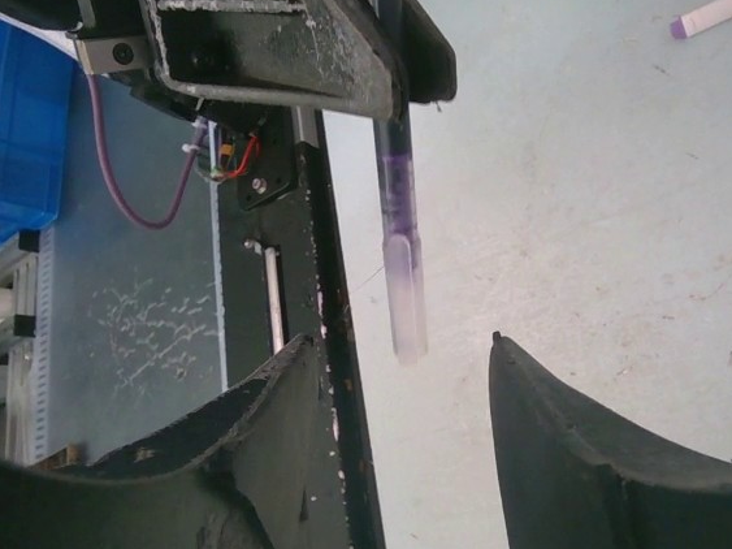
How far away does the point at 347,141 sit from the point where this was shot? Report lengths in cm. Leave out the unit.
48.1
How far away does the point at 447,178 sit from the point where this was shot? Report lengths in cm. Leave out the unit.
40.9
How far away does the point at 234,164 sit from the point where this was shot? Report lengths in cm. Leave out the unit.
55.6
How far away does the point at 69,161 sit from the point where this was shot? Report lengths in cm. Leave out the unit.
80.8
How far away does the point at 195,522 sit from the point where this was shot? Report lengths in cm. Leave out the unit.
6.1
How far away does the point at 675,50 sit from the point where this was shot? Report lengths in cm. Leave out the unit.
32.1
